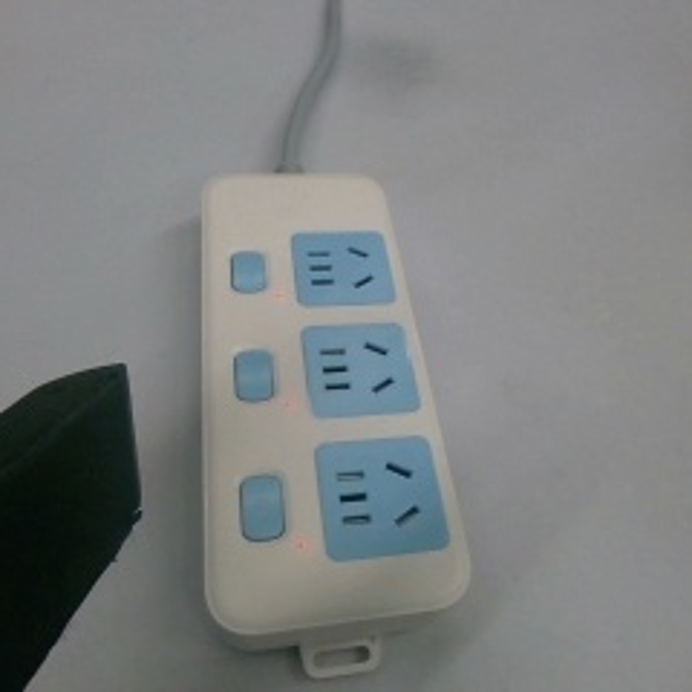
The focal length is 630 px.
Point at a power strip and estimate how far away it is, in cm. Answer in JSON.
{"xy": [335, 534], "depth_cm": 16.8}
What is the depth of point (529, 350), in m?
0.25
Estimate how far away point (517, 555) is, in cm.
20.0
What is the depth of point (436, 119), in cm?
32.4
